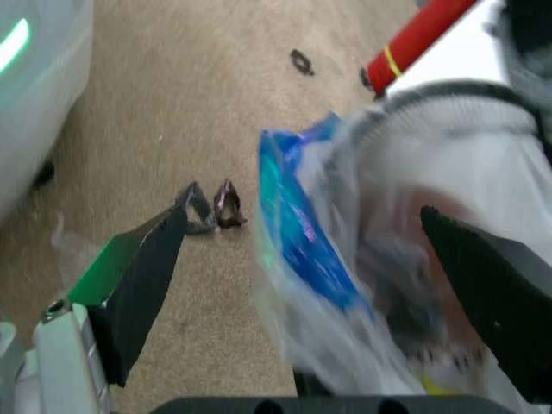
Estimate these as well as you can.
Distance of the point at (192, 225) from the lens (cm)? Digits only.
43

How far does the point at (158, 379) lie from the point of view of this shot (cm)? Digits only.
34

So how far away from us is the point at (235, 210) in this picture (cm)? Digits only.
48

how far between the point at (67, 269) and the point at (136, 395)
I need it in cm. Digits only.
14

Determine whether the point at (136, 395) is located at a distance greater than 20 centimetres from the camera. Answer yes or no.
Yes

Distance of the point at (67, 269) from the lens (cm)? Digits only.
32

